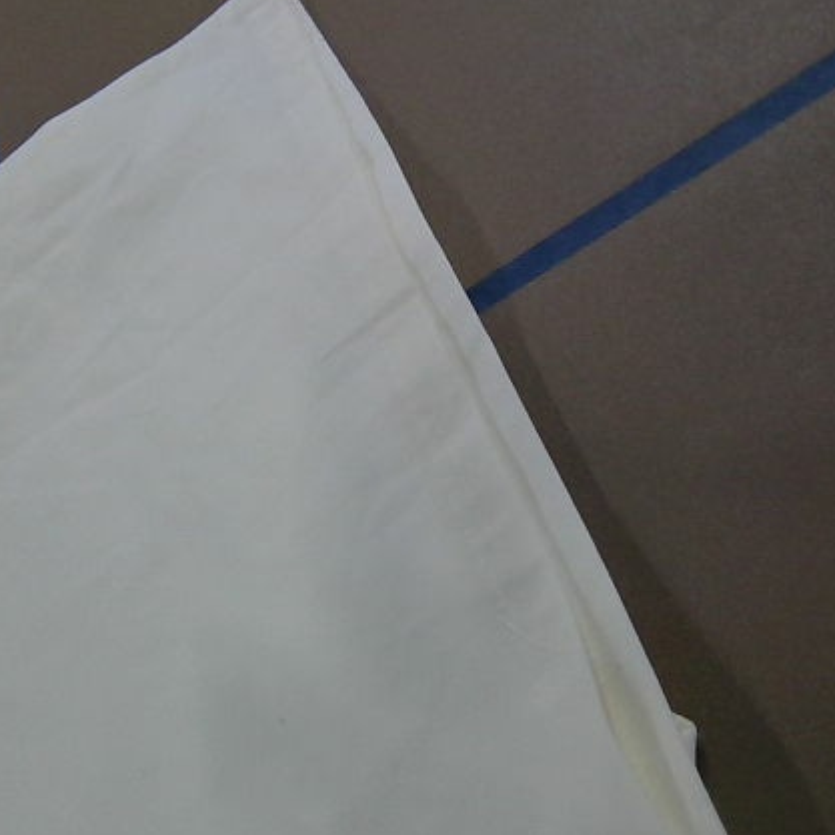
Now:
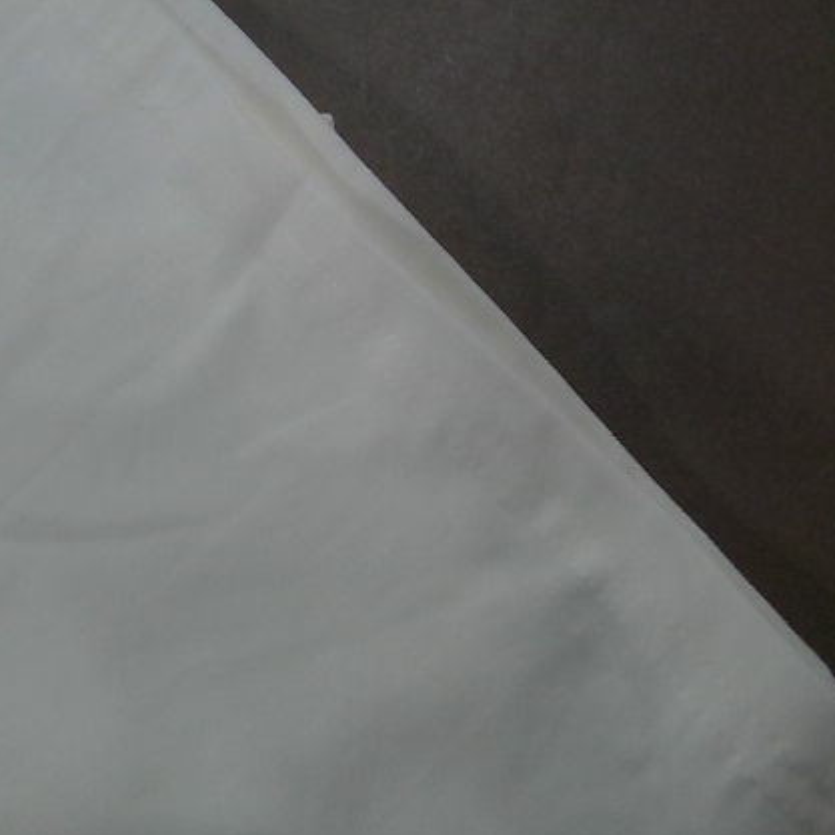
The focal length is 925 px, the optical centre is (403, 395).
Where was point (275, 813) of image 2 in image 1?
out of view
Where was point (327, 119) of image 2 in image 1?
[688, 729]
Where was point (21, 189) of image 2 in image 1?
[379, 665]
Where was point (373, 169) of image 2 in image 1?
[731, 811]
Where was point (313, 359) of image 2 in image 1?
out of view
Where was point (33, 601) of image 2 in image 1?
out of view
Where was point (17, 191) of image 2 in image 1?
[376, 665]
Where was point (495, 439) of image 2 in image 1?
out of view
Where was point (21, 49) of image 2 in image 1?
[396, 508]
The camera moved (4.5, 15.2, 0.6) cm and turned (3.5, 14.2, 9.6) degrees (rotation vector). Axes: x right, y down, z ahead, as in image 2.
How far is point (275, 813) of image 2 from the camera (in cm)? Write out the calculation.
Same point in image 1: out of view, so can't triangulate
Depth by eye ~ 17.7 cm
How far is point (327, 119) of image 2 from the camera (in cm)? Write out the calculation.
Same point in image 1: (688, 729)
Lens distortion: small
Corrected for the turn = (688, 729) rotated by (-3.5, -14.2, -9.6) degrees = (509, 743)
Disparity in y = 743 - 119 = 624 px
Pixels from centre = 743 - 395 = 348 px
Depth = (focal length * move down - pixels from centre * move ahead) / disparity = (925 * 15.2 - 348 * 0.6) / 624 = (14060 - 208.8) / 624 = 13851.2 / 624 = 22.2 cm
